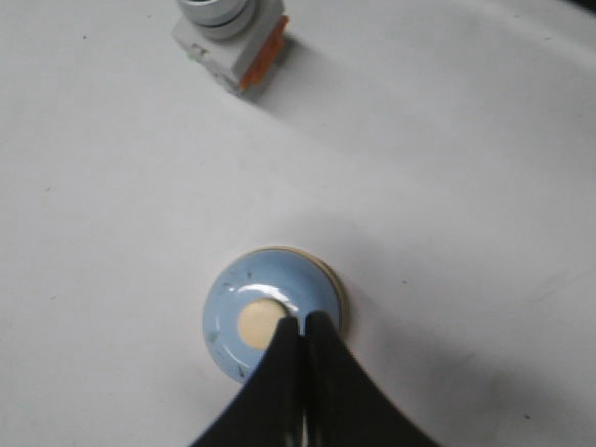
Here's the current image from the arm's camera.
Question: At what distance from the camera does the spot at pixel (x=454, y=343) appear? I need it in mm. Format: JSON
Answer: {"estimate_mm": 231}

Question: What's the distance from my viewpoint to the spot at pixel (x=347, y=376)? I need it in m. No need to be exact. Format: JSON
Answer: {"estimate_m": 0.09}

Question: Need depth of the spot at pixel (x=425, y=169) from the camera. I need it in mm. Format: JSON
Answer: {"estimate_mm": 238}

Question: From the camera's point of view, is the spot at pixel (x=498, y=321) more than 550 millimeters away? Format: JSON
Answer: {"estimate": false}

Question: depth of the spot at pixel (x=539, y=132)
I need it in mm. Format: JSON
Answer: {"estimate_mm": 235}

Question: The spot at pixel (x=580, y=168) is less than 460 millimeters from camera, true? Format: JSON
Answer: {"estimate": true}

